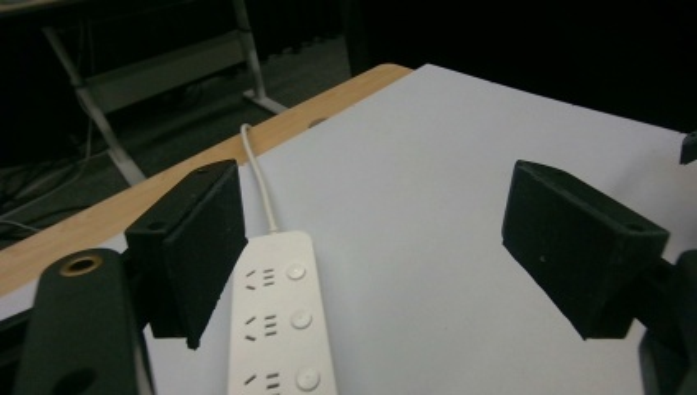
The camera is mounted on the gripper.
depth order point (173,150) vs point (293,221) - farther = Point (173,150).
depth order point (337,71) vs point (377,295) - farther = Point (337,71).
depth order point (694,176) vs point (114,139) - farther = Point (114,139).
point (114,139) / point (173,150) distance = 257 mm.
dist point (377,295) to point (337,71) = 2239 mm.
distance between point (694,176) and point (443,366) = 365 mm.
